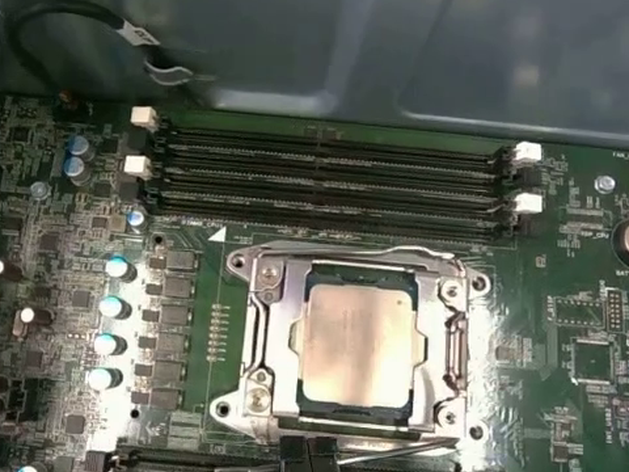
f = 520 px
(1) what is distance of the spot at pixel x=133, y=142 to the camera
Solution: 7.5 in.
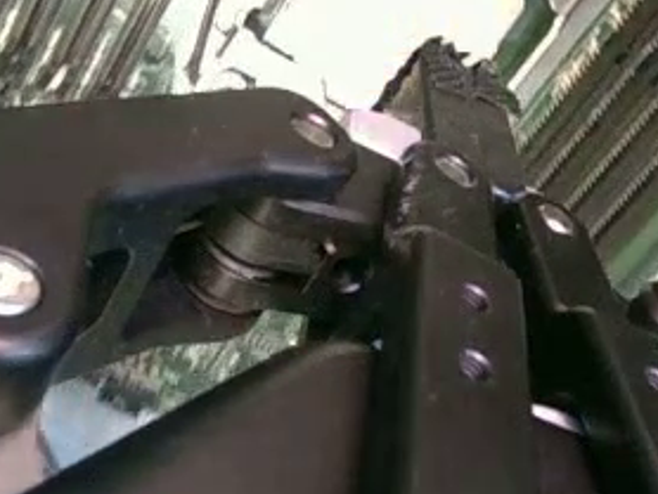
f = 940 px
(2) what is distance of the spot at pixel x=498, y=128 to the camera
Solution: 5.8 in.
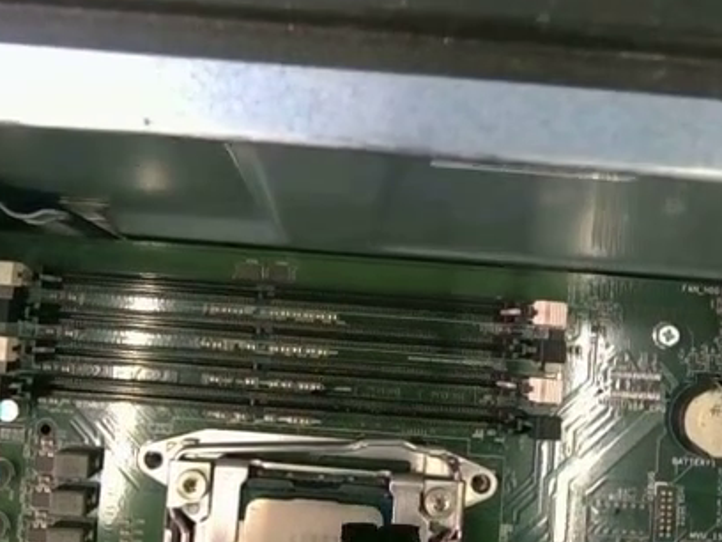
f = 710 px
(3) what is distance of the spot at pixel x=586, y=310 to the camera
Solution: 8.2 in.
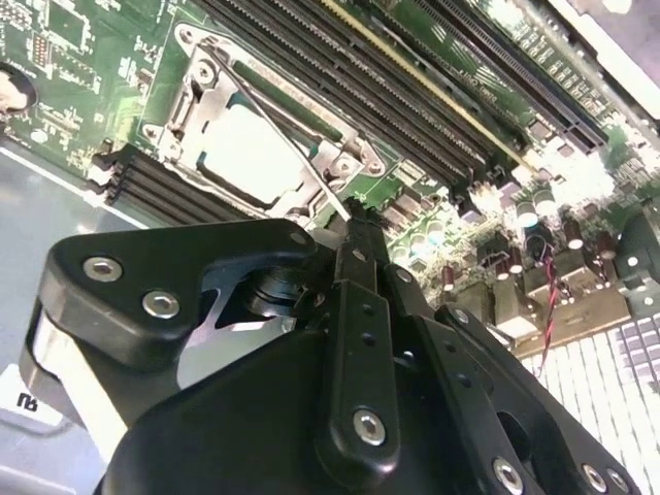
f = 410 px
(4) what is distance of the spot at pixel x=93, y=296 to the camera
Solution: 2.6 in.
